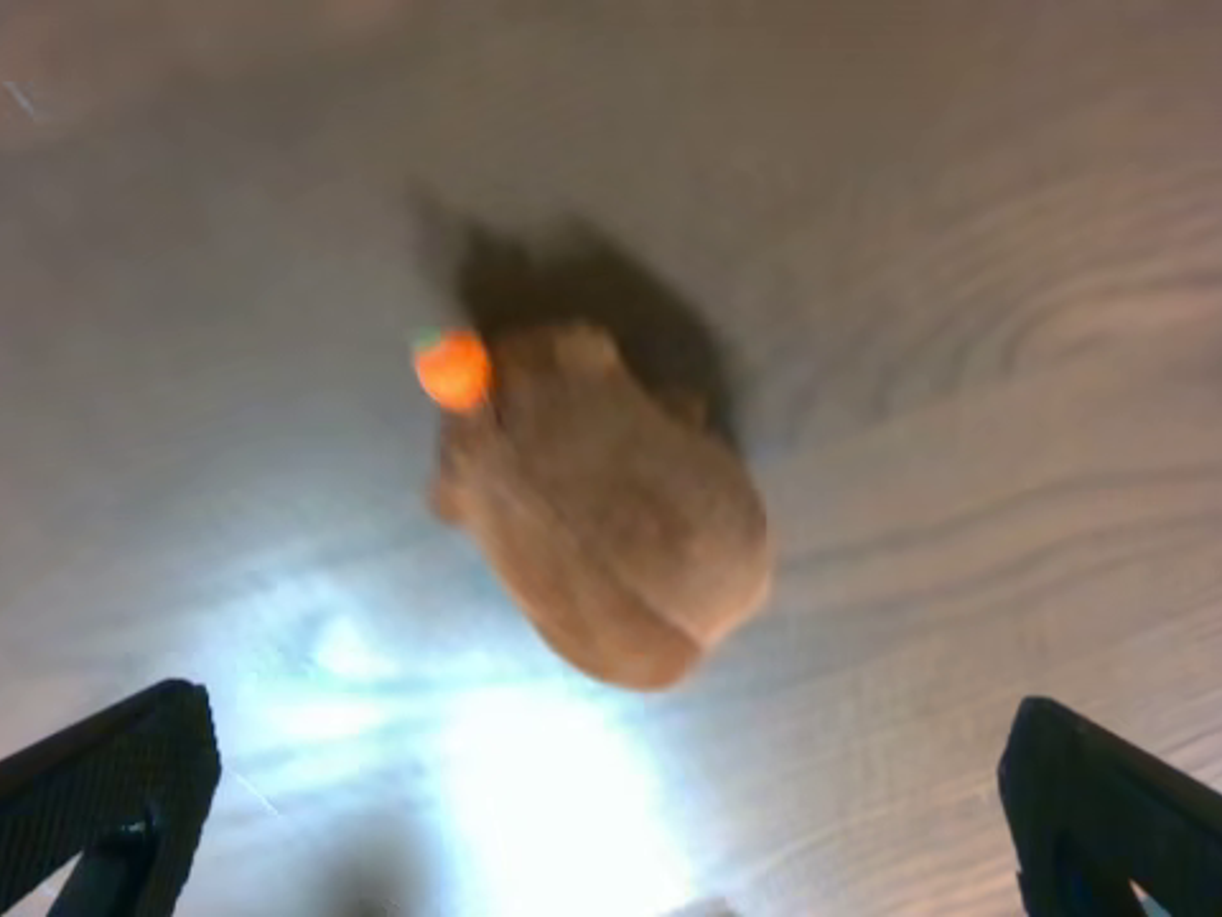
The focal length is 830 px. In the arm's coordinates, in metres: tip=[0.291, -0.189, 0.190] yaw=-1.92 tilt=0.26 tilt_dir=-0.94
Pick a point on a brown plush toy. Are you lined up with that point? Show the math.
Brown plush toy: pixel (594, 487)
Where the gripper would land: (528, 481)
Error right in the picture ≈ 0.017 m
Error up in the picture ≈ -0.001 m
Picture right, in the arm's axes = (cos(yaw), sin(yaw)) = (cos(-1.92), sin(-1.92)) = (-0.342, -0.940)
Picture up, in the arm's axes = (-sin(yaw), cos(yaw)) = (0.940, -0.342)
Move = error right × picture right + error up × picture up = 0.017 × (-0.342, -0.940) + (-0.001) × (0.940, -0.342) = (-0.007, -0.016) m
New position = tip + move = (0.291, -0.189) + (-0.007, -0.016) = (0.284, -0.205) m
Length of the move = √((-0.007)² + (-0.016)²) = 0.017 m
Lined up (within 0.02 m)? 0.017 < 0.02, so yes
